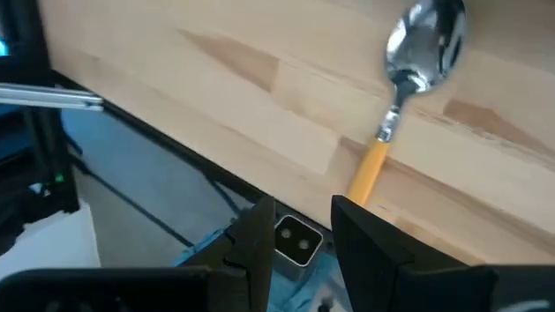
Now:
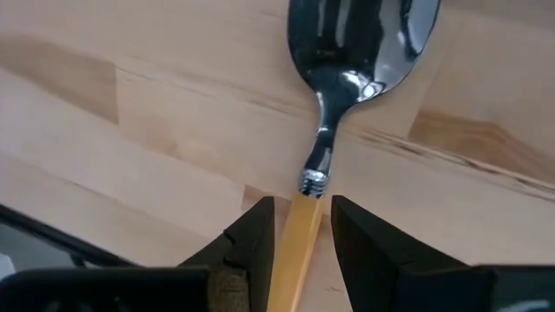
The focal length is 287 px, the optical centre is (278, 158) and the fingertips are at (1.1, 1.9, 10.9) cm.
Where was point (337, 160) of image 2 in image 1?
[399, 124]
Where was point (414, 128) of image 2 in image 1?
[446, 109]
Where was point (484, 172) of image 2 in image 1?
[485, 137]
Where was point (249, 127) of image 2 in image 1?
[353, 102]
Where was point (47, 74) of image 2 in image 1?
[234, 60]
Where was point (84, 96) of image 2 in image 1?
[254, 75]
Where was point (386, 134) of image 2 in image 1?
[431, 111]
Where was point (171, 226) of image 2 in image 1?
[288, 160]
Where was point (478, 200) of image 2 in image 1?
[480, 154]
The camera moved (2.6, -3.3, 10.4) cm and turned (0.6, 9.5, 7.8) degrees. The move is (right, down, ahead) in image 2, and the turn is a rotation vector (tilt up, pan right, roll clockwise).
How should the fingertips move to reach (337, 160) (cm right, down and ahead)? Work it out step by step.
Same point in image 1: (399, 124)
Lens distortion: small
With the camera's turn undone = (399, 124) rotated by (-0.6, -9.5, -7.8) degrees = (341, 117)
Parallax in y = 117 - 160 = -43 px
Pixels from centre = 117 - 158 = -41 px
Depth = (focal length · move down - pixels from centre · move ahead) / parallax = (287 · (-3.3) - (-41) · 10.4) / (-43) = (-947.1 - (-426.4)) / (-43) = -520.7 / (-43) = 12.1 cm
Right of the camera = (x - centre x) · depth / focal length = (337 - 278) · 12.1 / 287 = 2.5 cm
Down from the camera = (y - centre y) · depth / focal length = (160 - 158) · 12.1 / 287 = 0.1 cm
Offset = (right, down, depth) - fingertips = (2.5, 0.1, 12.1) - (1.1, 1.9, 10.9) = (1.4, -1.8, 1.2) cm
Between the fingers? no
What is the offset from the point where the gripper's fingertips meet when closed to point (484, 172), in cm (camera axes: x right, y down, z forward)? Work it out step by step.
Same point in image 1: (485, 137)
Lens distortion: small
With the camera's turn undone = (485, 137) rotated by (-0.6, -9.5, -7.8) degrees = (416, 120)
Parallax in x = 416 - 484 = -68 px
Pixels from centre = 416 - 278 = 138 px
Depth = (focal length · move right - pixels from centre · move ahead) / parallax = (287 · 2.6 - 138 · 10.4) / (-68) = (746.2 - 1435.2) / (-68) = -689 / (-68) = 10.1 cm
Right of the camera = (x - centre x) · depth / focal length = (484 - 278) · 10.1 / 287 = 7.2 cm
Down from the camera = (y - centre y) · depth / focal length = (172 - 158) · 10.1 / 287 = 0.5 cm
Offset = (right, down, depth) - fingertips = (7.2, 0.5, 10.1) - (1.1, 1.9, 10.9) = (6.1, -1.4, -0.8) cm
Between the fingers? no
